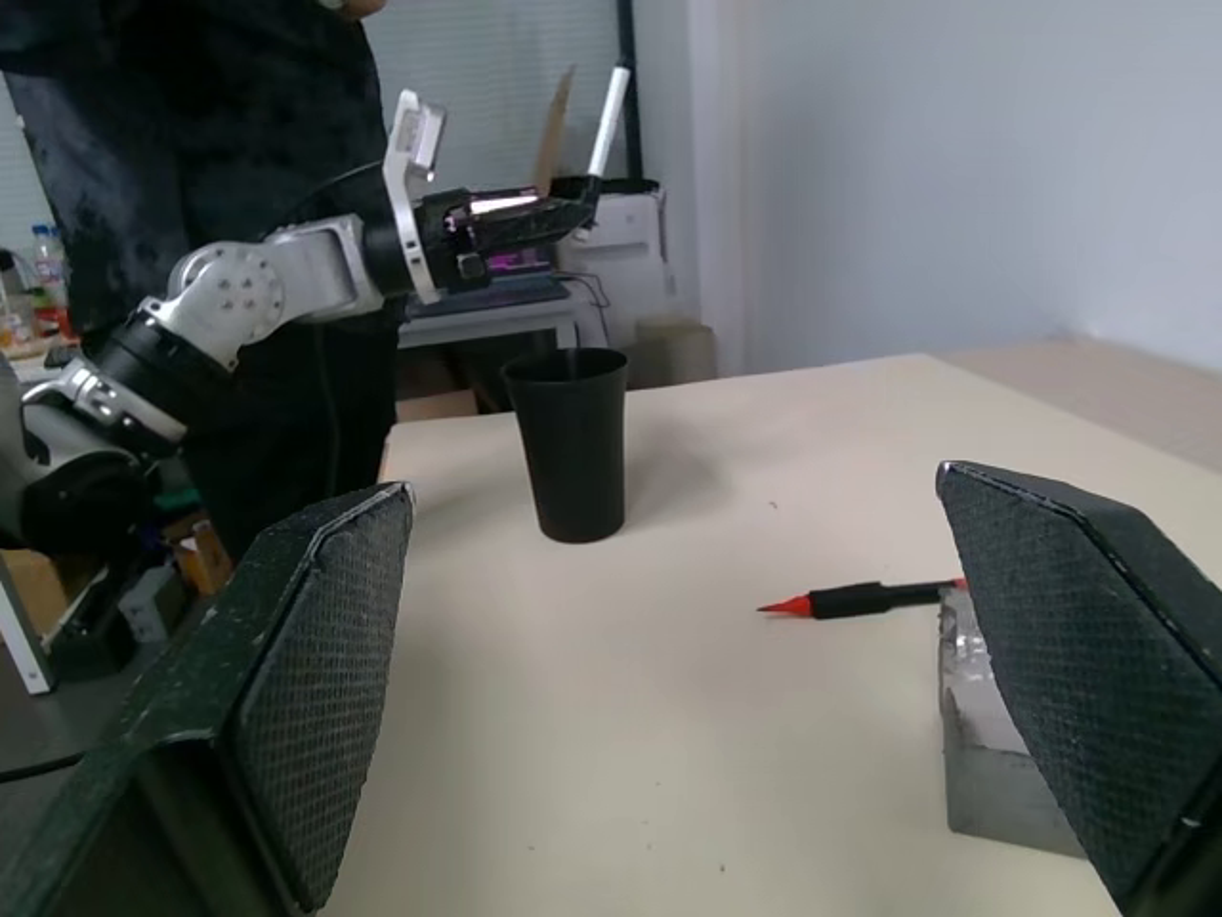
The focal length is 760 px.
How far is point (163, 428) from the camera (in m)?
0.413
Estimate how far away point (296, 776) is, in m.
0.064
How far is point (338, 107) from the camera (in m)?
0.824
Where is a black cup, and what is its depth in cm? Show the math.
Location: (577, 438)
Edges: (524, 446), (623, 446)
Size in the image = 623 - 524 = 99 px
Physical size ~ 6.6 cm
Depth = focal length * physical size / size in the image = 760 * 6.6 / 99 = 50.7 cm
